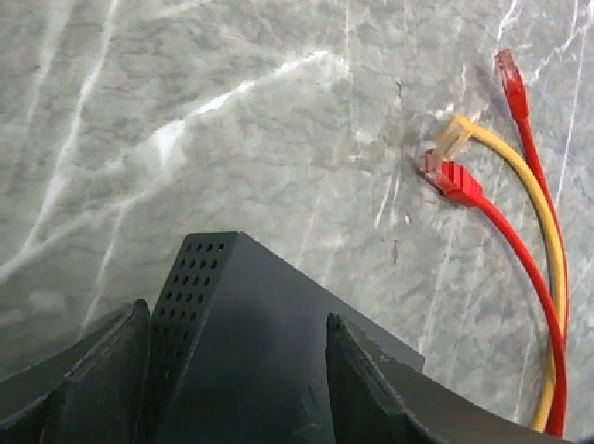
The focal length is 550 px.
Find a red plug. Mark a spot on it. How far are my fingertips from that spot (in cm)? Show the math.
Where the fingertips would meet: at (238, 323), depth ≈ 14.9 cm
Red plug: at (514, 88), depth ≈ 30.4 cm
Ahead = object depth − fingertip depth = 30.4 − 14.9 = 15.5 cm
Right of the fingertips ≈ 14.7 cm
Down from the fingertips ≈ -11.2 cm
Total distance = √(ahead² + right² + down²) = √(15.5² + 14.7² + (-11.2)²) = 24.1 cm
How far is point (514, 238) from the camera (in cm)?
29.8
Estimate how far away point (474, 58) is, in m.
0.280
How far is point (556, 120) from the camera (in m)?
0.349
